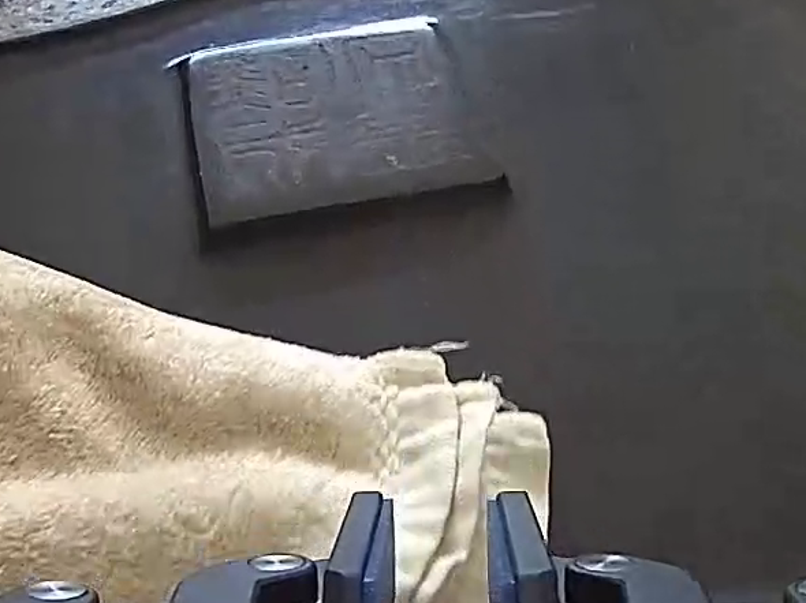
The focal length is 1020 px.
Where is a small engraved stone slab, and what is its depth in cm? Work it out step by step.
Location: (334, 119)
Opposite edges: (193, 143), (465, 96)
Size in the image = √((465 - 193)² + (143 - 96)²) = 276 px
Real size ≈ 8.7 cm
Distance = focal length × real size / size in the image = 1020 × 8.7 / 276 = 32.2 cm
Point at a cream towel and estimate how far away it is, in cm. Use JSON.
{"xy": [15, 427], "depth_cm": 20.7}
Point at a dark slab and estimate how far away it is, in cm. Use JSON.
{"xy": [797, 340], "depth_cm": 25.2}
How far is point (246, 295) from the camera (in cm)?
26.4
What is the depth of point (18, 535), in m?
0.177
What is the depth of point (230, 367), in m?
0.217
